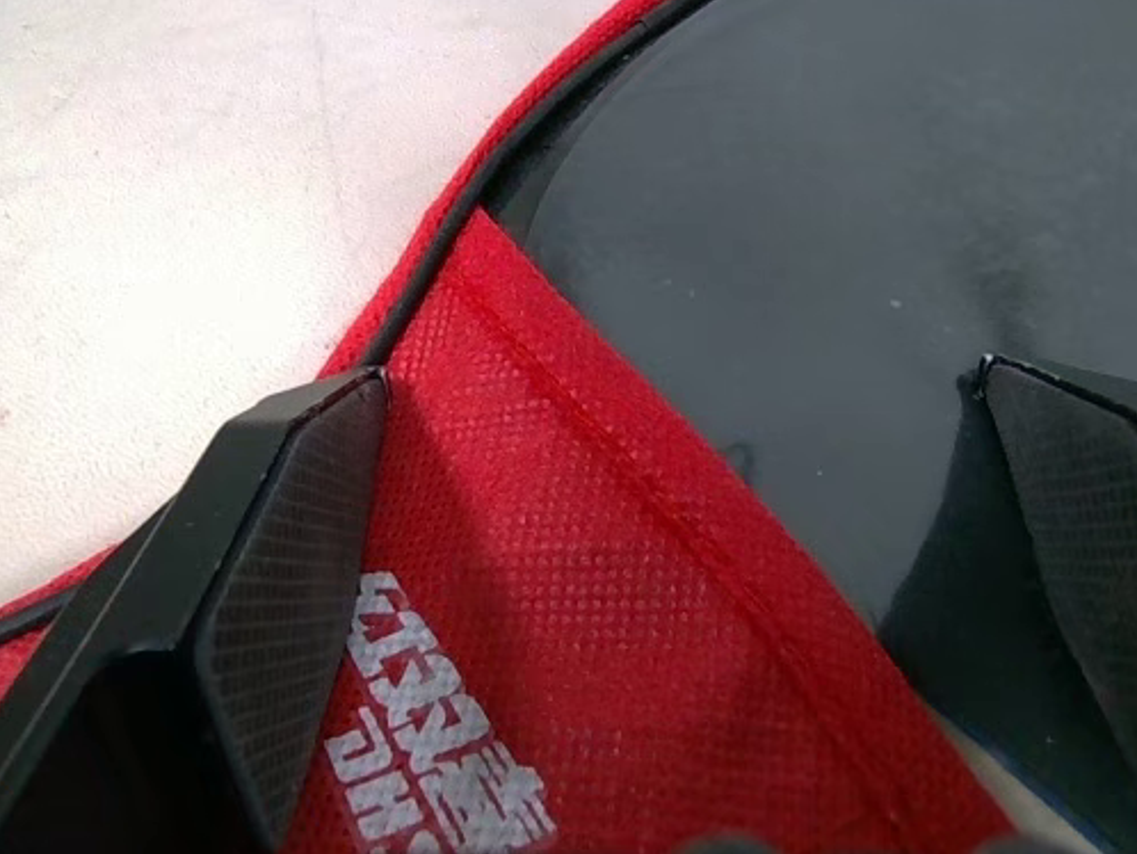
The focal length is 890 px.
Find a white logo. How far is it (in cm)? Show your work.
Pixel: (432, 786)
Endpoints: (345, 789), (471, 698)
Size in the image = sqrt((471 - 345)^2 + (789 - 698)^2) = 155 px
Actual size ≈ 1.4 cm
Distance = focal length * actual size / size in the image = 890 * 1.4 / 155 = 8.0 cm
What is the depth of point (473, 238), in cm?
10.6
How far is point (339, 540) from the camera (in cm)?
8.5
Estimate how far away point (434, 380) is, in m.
0.102
